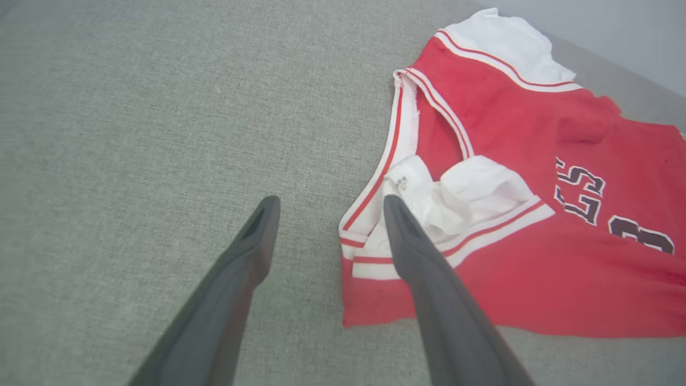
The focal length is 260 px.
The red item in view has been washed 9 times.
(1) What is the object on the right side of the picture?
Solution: It is a red sleeveless sports jersey with white trim and dark lettering.
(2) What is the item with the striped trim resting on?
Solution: It is resting on a grey, fabric-like surface.
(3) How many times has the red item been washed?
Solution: 9 times
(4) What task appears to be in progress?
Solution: The gripper appears to be handling clothing, possibly to fold or pick it up.
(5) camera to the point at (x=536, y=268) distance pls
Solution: 18.9cm
